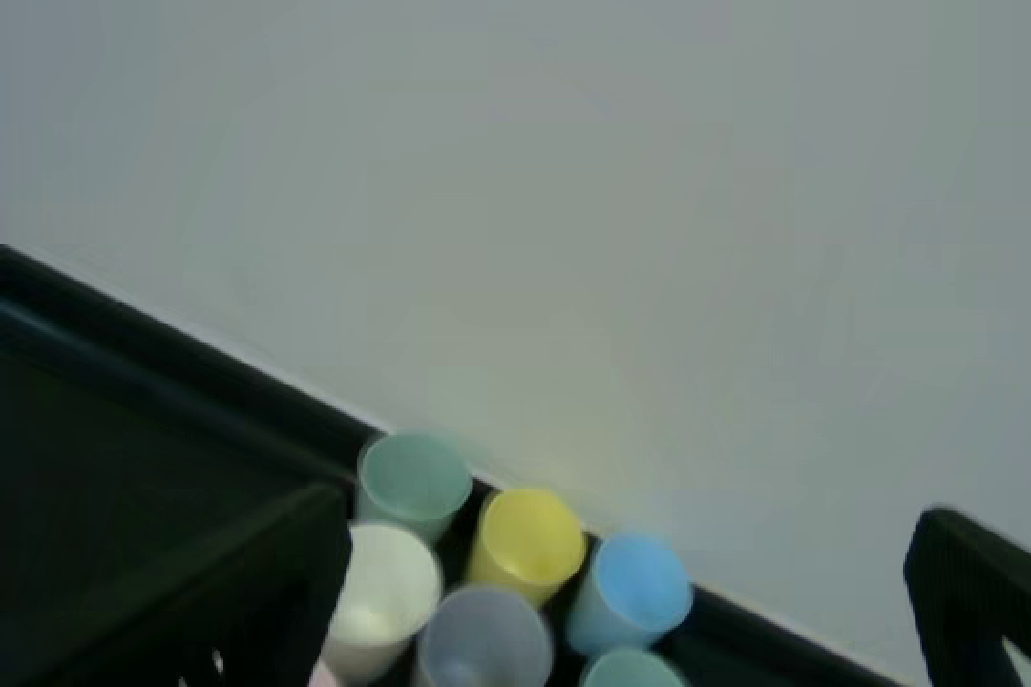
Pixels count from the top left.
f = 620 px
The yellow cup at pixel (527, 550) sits 424 mm from the camera.
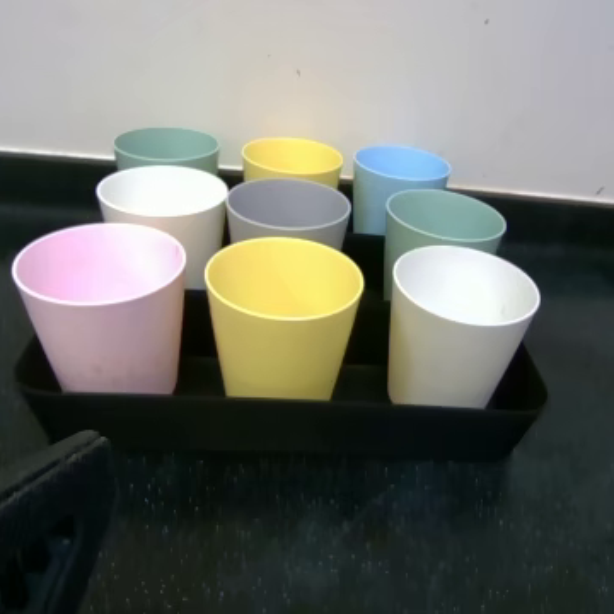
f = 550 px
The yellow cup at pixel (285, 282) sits 292 mm from the camera.
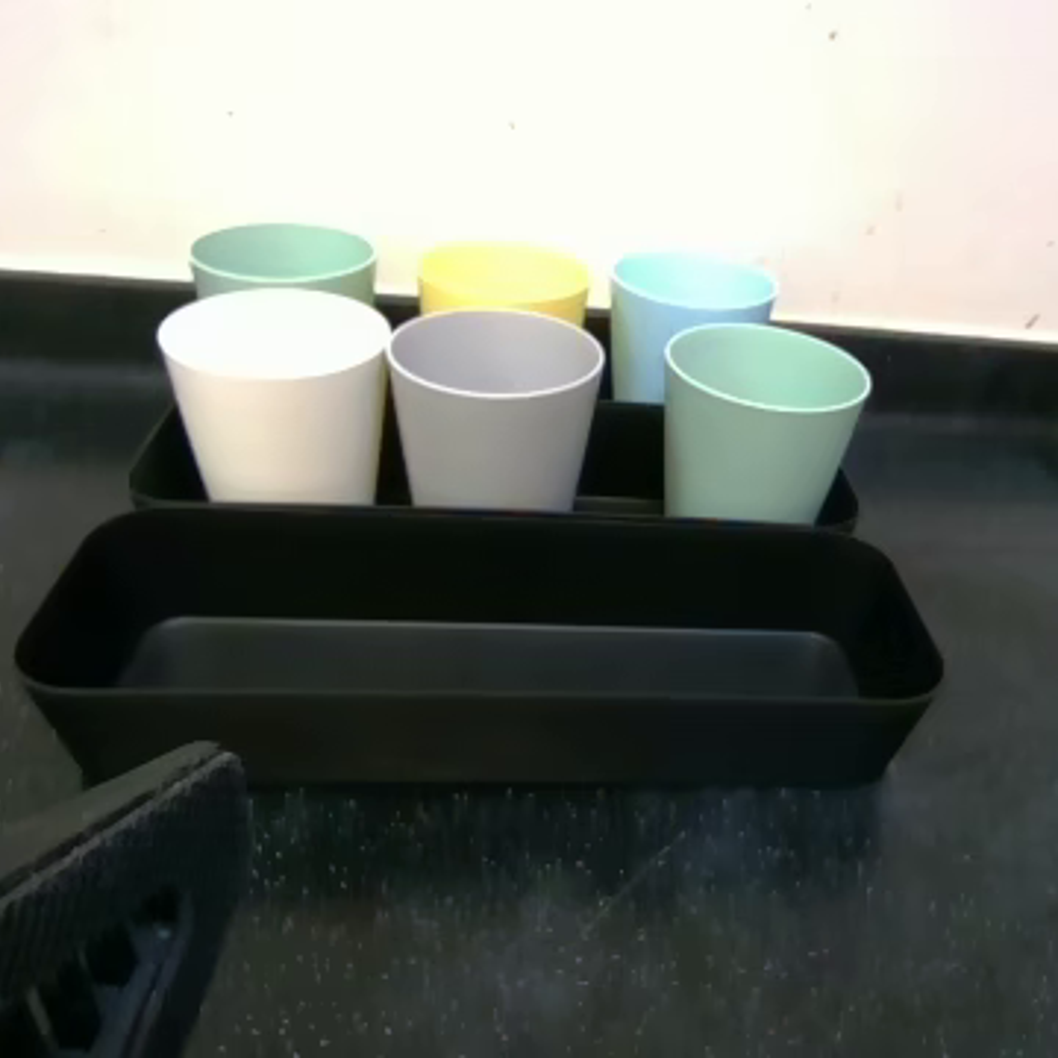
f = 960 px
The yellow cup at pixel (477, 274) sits 410 mm from the camera.
